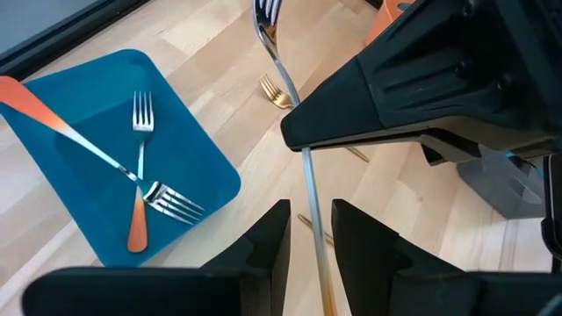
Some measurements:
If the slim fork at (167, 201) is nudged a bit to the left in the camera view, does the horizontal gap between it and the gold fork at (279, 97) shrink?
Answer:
no
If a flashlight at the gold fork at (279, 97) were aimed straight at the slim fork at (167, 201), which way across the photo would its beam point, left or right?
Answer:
left
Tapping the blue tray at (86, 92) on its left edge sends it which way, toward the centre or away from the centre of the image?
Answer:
toward the centre
